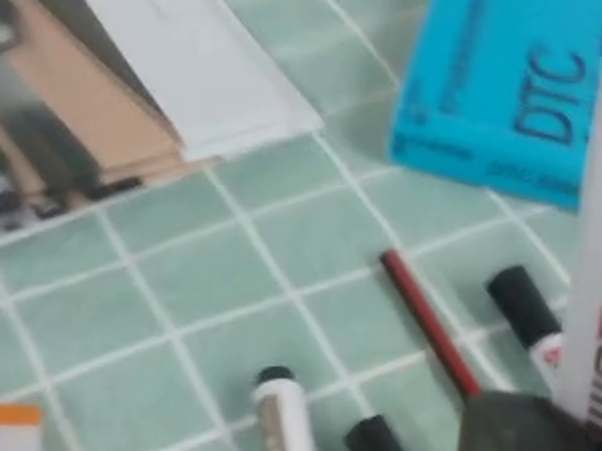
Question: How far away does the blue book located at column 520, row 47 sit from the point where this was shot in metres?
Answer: 0.491

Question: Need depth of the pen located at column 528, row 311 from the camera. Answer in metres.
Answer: 0.422

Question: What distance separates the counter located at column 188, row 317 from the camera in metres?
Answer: 0.430

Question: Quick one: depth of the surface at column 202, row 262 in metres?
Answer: 0.446

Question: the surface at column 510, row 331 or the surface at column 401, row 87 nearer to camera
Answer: surface at column 510, row 331

